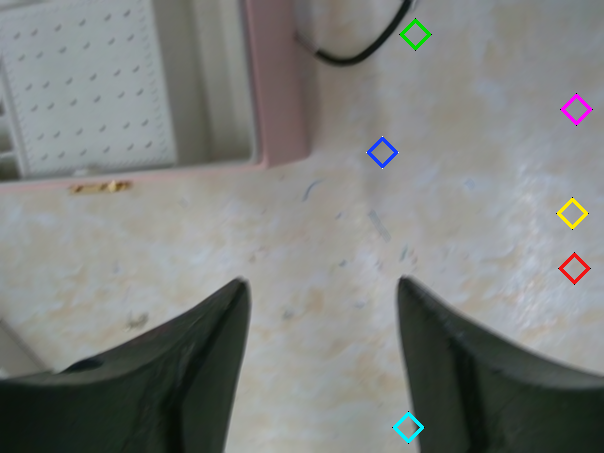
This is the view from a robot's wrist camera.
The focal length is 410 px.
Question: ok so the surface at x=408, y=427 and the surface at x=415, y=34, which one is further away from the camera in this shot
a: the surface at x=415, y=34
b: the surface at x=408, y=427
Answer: b

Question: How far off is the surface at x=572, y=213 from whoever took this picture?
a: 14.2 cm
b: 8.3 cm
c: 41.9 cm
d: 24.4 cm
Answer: d

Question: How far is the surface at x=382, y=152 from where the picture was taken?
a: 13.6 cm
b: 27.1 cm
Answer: b

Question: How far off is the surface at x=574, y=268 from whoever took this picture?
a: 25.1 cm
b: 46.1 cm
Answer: a

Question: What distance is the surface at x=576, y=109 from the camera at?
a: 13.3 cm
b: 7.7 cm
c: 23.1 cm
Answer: c

